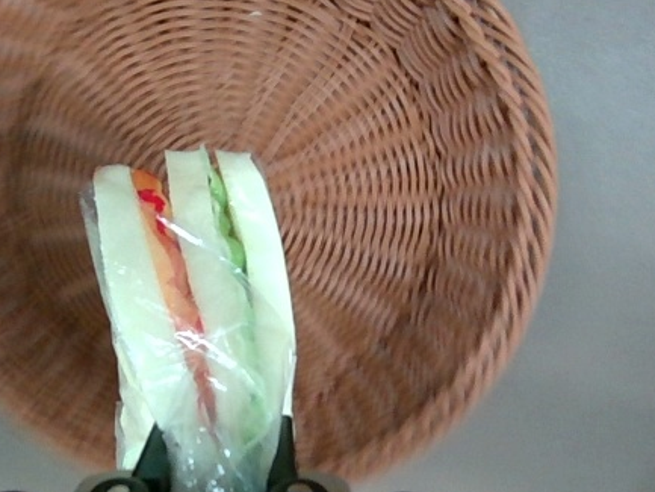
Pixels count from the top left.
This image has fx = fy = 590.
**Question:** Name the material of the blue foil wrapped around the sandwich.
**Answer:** It's clear plastic, not blue foil.

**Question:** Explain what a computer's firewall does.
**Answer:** It monitors network traffic and blocks connections that its rules don't allow.

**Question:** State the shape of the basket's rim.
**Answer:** Round.

**Question:** How far from the camera would you say the sandwich at (194, 308) is (millimeters)? Roughly is fine. Number only.
**Answer:** 142

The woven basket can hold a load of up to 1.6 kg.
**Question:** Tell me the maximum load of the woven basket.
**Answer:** 1.6 kg

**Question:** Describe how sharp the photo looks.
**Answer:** Slightly soft and grainy.

